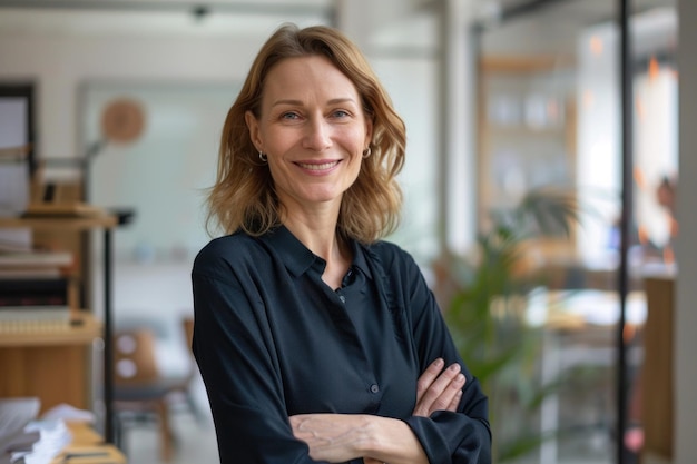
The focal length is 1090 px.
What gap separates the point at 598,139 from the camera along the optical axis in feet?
15.2

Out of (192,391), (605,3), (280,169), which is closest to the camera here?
(280,169)

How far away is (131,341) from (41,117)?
100 inches

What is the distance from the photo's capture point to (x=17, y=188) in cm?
327

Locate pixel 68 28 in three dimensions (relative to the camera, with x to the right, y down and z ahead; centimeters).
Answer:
(-199, -145, 774)

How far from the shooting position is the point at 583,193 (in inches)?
188

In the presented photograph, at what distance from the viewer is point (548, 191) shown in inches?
204

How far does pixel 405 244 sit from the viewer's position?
18.4 ft

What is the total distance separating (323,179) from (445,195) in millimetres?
4643

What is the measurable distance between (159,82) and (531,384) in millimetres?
4314

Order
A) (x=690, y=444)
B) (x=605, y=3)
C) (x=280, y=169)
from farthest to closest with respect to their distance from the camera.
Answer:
(x=605, y=3), (x=690, y=444), (x=280, y=169)

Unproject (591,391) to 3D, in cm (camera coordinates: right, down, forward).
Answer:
(105, 69, 470)

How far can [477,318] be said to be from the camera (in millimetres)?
4027

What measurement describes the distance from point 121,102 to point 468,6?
10.1 ft

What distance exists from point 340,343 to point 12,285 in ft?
5.80

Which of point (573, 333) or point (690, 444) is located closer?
point (690, 444)

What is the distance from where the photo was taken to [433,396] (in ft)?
5.98

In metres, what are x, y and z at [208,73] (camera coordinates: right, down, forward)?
(-1.06, -1.20, 8.27)

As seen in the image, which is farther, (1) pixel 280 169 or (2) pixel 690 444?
(2) pixel 690 444

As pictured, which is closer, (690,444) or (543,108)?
(690,444)

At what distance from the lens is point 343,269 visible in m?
1.83

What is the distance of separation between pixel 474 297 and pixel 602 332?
880 mm

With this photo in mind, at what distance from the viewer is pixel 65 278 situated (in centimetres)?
324
